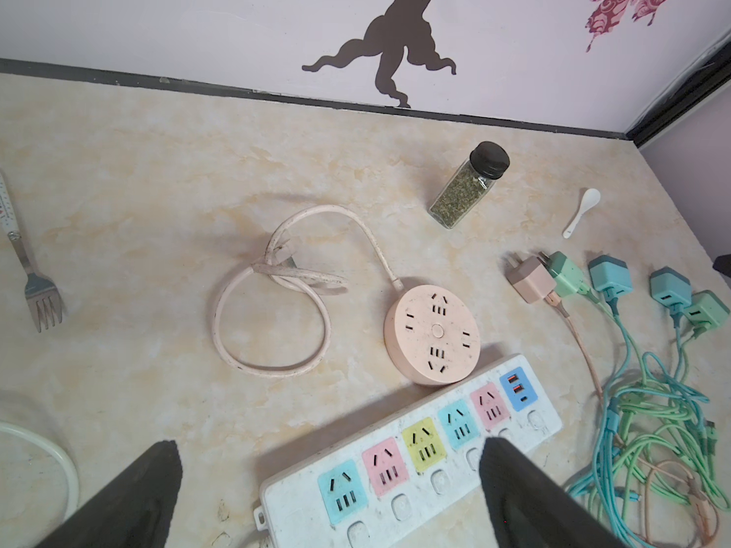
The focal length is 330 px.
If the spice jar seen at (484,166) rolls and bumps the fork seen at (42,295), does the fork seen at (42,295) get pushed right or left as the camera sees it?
left
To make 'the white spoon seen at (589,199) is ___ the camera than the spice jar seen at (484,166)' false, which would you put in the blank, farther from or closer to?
closer to
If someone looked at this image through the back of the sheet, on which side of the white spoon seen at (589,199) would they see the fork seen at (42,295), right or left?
right
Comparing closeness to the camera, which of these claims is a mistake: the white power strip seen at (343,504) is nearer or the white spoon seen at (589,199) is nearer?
the white spoon is nearer
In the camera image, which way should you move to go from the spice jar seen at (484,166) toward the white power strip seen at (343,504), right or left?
left
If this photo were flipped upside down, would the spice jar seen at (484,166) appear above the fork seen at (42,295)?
no
